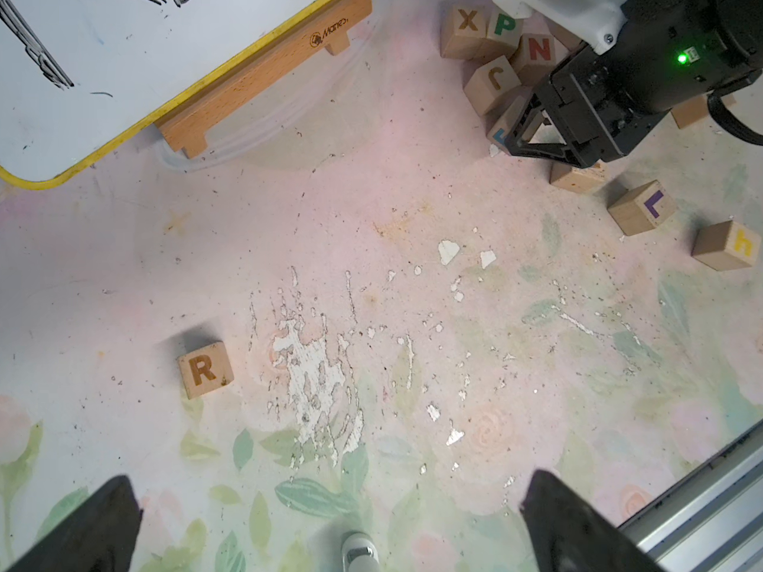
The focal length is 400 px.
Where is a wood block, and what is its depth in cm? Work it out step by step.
Pixel: (206, 369)
Edges: (183, 378), (229, 361)
Size in pixels = sqrt((229 - 183)**2 + (378 - 361)**2) = 49 px
Physical size ~ 3.4 cm
Distance = focal length * physical size / size in pixels = 400 * 3.4 / 49 = 27.8 cm
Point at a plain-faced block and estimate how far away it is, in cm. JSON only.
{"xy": [494, 81], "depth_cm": 33.7}
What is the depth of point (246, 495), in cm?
30.0
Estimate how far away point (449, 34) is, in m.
0.348
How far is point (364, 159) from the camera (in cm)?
34.8
